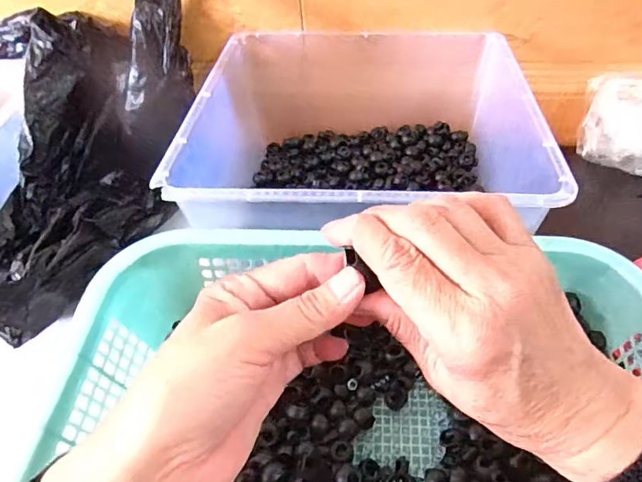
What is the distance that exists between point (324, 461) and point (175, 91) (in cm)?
37.0

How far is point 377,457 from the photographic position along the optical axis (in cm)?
34.2

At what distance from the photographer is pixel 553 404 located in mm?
189

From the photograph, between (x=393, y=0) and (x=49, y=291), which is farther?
(x=393, y=0)

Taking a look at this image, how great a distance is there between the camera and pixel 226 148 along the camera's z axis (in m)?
0.479

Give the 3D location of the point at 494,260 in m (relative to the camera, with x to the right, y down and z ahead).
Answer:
(0.071, 0.008, 0.194)

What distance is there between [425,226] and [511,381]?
6.9 cm

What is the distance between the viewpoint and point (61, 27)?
20.00 inches

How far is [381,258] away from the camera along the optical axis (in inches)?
7.85

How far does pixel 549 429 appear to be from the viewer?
193mm

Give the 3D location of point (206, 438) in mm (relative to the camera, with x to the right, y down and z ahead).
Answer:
(-44, 77, 191)

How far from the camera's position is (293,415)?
34.6 centimetres

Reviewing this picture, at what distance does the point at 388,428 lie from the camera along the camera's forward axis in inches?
14.04

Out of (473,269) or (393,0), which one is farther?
(393,0)

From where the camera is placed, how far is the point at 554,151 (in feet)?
1.166

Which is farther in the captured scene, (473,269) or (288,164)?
(288,164)

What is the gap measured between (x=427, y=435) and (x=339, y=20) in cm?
43.7

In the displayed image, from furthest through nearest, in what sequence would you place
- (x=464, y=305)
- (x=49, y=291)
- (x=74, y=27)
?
1. (x=74, y=27)
2. (x=49, y=291)
3. (x=464, y=305)

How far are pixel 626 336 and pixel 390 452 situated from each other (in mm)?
183

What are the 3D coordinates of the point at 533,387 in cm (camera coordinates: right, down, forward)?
(8.4, 5.8, 18.6)

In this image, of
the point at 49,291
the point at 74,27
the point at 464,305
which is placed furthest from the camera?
the point at 74,27

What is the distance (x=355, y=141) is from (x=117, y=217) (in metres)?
0.279

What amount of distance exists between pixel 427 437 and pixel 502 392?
184mm
